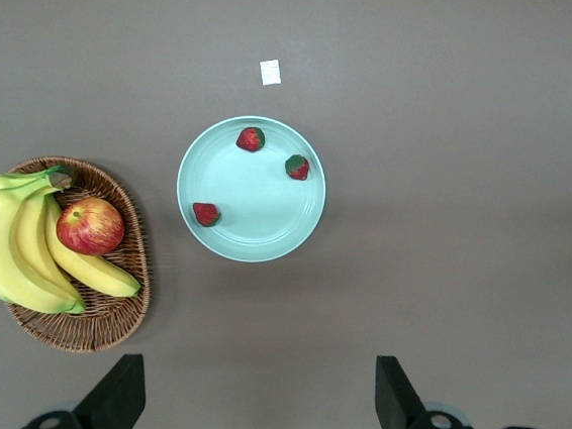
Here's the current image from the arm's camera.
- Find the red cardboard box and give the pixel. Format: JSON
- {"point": null}
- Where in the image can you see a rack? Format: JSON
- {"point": null}
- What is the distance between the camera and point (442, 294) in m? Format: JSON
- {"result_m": 0.584}
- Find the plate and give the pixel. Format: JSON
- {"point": [252, 189]}
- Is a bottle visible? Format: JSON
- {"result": false}
